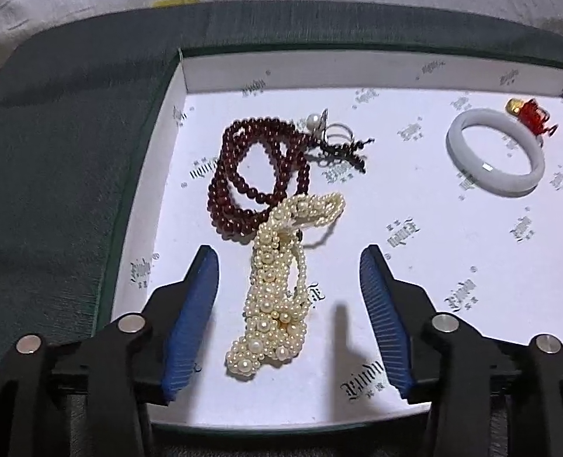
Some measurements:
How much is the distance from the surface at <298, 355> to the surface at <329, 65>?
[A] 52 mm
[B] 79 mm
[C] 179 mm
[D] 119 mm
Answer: C
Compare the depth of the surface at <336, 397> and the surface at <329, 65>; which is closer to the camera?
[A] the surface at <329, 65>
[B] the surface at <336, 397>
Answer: B
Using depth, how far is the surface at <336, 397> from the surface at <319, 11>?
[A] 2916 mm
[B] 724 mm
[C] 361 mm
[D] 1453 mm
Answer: C
